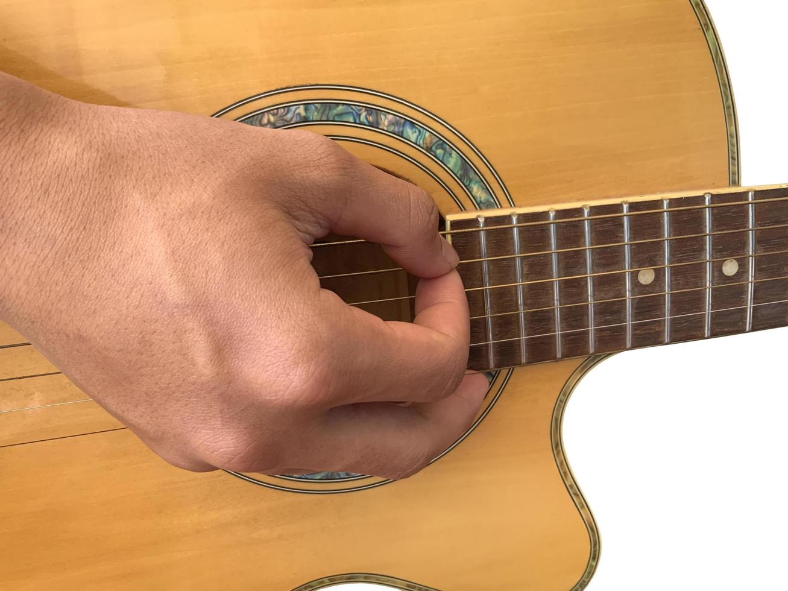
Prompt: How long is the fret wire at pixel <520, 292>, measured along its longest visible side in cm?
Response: Approximately 5.5 cm

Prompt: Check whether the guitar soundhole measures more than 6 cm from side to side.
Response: Yes

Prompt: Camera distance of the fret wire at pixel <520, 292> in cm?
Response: Approximately 30.0 cm

